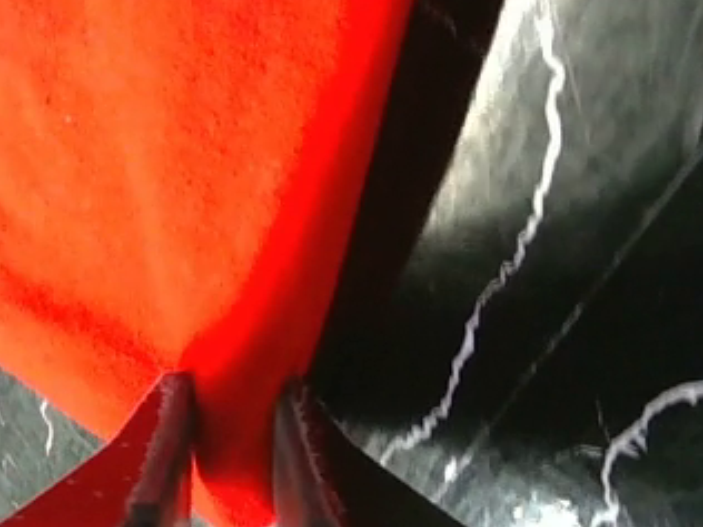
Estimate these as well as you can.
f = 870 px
**Question:** What depth would a depth sensor at the camera report for the spot at x=661, y=74? A rough figure will do. Answer in a sentence.
**Answer:** It's roughly 10 centimeters from the lens.

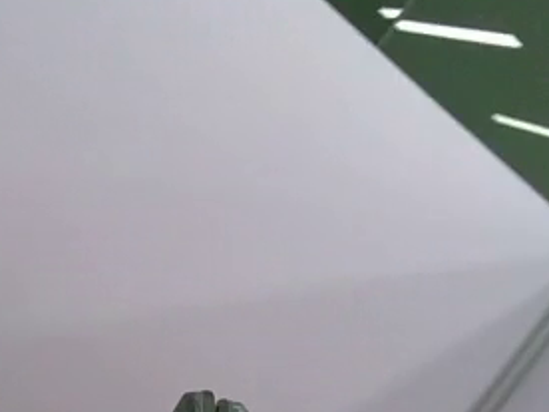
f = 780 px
**Question:** What depth would a depth sensor at the camera report for the spot at x=10, y=110? A rough figure will do. Answer in a sentence.
**Answer:** It's roughly 81 centimeters from the lens.

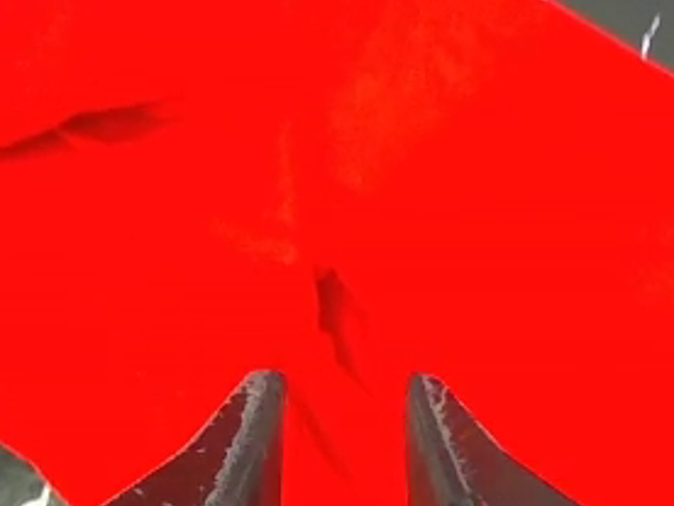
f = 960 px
**Question:** What depth would a depth sensor at the camera report for the spot at x=330, y=316? A rough figure will do. Answer in a sentence.
**Answer:** It's roughly 29 centimeters from the lens.

